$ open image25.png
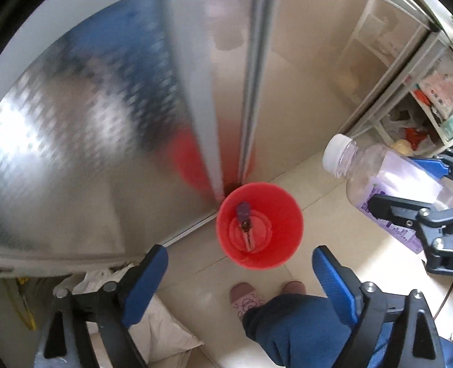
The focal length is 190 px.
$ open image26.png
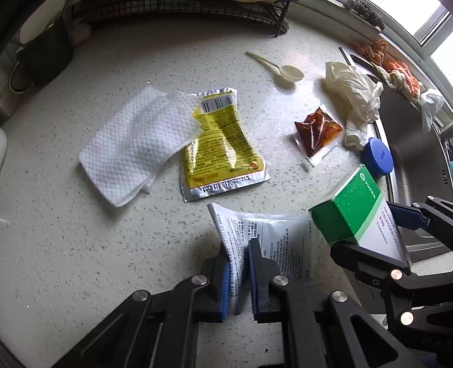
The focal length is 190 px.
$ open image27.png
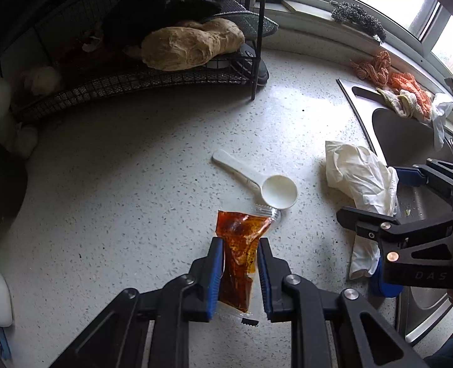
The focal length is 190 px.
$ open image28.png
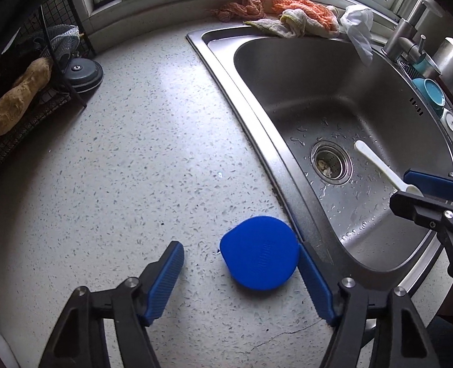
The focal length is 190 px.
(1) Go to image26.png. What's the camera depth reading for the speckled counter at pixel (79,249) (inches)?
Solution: roughly 4.4 in
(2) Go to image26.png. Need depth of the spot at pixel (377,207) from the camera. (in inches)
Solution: roughly 3.8 in
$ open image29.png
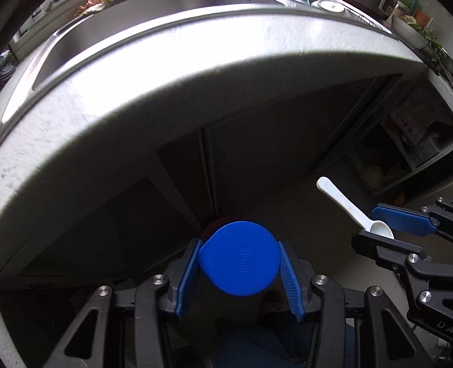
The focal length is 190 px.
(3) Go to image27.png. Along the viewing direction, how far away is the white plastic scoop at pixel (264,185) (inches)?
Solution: roughly 6.0 in
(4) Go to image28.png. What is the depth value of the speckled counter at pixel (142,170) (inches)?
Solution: roughly 5.4 in
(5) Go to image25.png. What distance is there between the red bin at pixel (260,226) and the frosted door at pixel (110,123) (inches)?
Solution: roughly 21.2 in
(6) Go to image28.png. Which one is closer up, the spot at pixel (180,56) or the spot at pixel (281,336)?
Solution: the spot at pixel (281,336)
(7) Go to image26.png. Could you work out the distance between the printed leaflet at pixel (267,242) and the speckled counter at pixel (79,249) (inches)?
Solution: roughly 5.7 in
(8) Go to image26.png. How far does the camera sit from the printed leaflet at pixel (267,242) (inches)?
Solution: roughly 4.8 in
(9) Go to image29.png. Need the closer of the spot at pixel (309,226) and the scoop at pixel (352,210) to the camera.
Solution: the scoop at pixel (352,210)
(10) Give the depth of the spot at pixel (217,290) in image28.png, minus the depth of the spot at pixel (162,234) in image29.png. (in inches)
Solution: -12.6 in
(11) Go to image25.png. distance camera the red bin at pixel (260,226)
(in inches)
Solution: roughly 23.0 in
